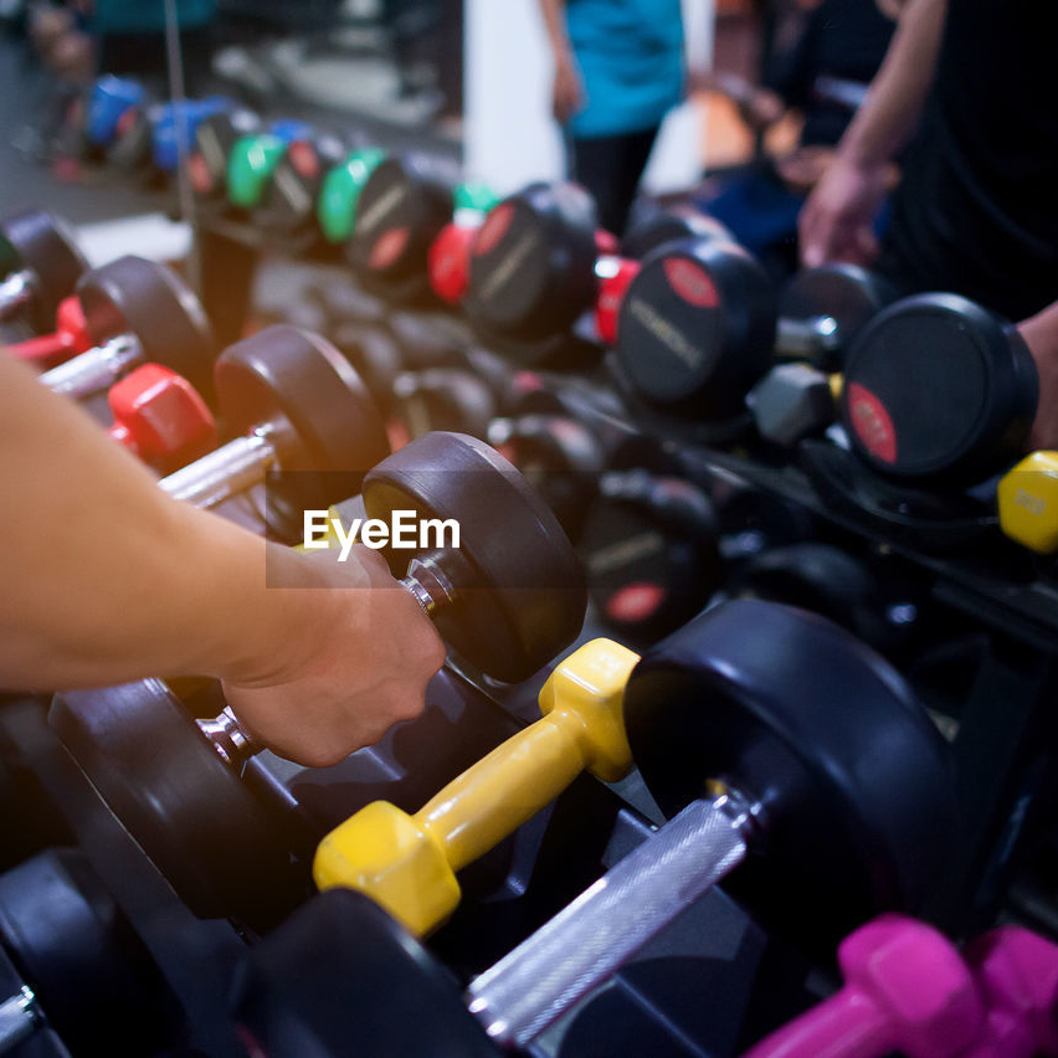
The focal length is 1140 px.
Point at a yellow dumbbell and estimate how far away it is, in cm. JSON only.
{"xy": [487, 795], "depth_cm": 44.9}
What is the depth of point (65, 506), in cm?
32.1
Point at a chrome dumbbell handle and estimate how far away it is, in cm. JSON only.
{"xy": [611, 922], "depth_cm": 39.7}
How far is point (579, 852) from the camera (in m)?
0.487
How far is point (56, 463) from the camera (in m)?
0.318
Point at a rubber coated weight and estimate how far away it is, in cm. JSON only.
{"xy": [800, 758], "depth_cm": 39.1}
